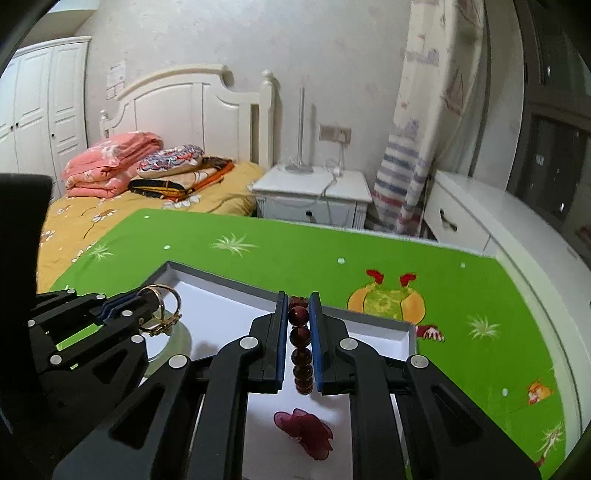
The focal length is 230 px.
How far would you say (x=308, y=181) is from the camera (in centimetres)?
104.5

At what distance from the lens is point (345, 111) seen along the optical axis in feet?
3.511

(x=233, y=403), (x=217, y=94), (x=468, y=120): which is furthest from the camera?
(x=217, y=94)

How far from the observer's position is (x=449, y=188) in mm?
579

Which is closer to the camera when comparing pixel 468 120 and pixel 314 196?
pixel 468 120

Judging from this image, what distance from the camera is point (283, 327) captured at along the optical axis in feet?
0.295

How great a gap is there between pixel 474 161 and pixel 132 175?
1674mm

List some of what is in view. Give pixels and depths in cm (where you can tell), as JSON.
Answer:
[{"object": "white cabinet", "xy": [480, 214], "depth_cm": 41.6}, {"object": "dark red bead bracelet", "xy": [300, 351]}, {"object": "tray", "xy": [369, 318], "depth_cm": 20.1}, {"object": "green cartoon cloth", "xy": [462, 295], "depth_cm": 25.9}]

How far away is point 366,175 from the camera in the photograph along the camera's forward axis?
1.248 m

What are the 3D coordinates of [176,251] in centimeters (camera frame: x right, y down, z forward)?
(-18.8, 1.2, 32.0)

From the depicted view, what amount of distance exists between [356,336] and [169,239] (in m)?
0.324

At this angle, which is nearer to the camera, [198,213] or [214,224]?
[214,224]

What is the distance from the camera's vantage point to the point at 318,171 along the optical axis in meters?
1.187

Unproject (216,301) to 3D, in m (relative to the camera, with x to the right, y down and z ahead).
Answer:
(-0.092, 0.066, 0.244)

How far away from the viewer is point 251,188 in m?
0.987

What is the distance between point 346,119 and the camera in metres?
1.095

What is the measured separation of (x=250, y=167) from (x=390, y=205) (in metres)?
0.745

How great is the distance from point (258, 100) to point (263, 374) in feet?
4.304
